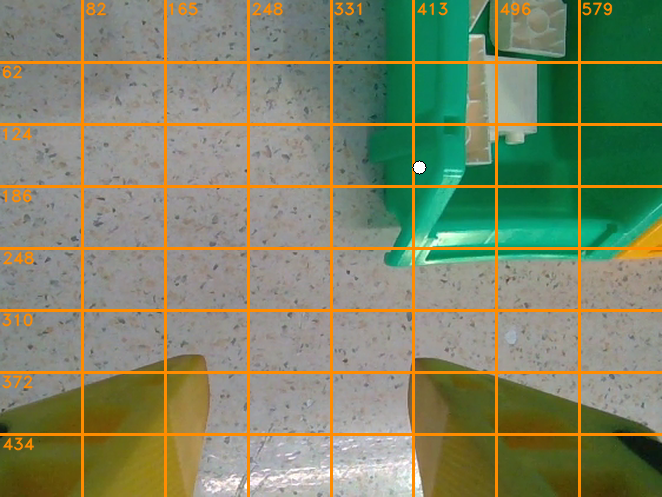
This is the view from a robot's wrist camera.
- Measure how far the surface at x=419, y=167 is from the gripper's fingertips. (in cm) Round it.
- 12 cm
